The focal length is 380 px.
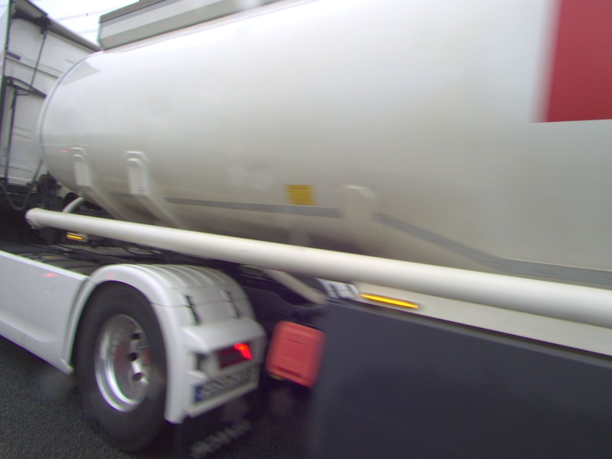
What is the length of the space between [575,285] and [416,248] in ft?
2.08

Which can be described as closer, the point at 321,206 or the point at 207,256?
the point at 321,206

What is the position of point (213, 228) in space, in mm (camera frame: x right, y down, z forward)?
(-659, -10, 2727)

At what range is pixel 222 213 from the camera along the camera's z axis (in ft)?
8.64

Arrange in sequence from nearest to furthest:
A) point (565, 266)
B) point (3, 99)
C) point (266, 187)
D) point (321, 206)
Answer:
point (565, 266) < point (321, 206) < point (266, 187) < point (3, 99)

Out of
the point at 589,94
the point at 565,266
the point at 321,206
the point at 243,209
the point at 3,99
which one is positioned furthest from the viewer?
the point at 3,99

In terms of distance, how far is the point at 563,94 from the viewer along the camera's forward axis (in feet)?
3.78

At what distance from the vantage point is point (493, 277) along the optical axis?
1353 millimetres

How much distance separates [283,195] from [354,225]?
455mm

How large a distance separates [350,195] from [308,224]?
47 centimetres

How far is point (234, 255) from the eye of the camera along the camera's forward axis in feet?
6.93

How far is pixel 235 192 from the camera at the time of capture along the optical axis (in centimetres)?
231

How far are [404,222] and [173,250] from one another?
1.49 metres

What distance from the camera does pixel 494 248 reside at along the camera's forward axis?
1.53 metres

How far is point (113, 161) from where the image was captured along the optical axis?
2.90m

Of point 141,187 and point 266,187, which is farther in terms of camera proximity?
point 141,187

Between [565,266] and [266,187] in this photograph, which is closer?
[565,266]

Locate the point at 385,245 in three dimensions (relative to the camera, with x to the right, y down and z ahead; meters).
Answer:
(0.40, 0.08, 1.91)

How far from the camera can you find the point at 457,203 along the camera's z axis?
159 cm

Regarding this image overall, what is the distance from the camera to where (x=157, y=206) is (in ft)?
10.2

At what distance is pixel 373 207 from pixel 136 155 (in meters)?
1.85

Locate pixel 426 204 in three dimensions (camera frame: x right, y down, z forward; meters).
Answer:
(0.50, -0.10, 1.56)

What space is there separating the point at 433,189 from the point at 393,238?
40 centimetres
